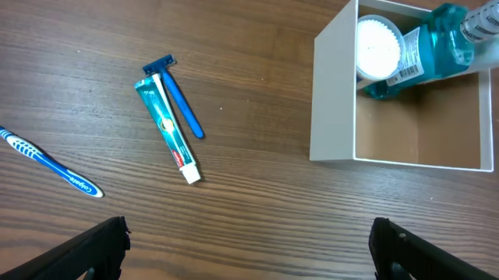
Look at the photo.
Fingertips to the blue razor at (158, 66): how far? A rough figure will do. Reply in plain English. The blue razor at (158, 66) lies roughly 283 mm from the fingertips.
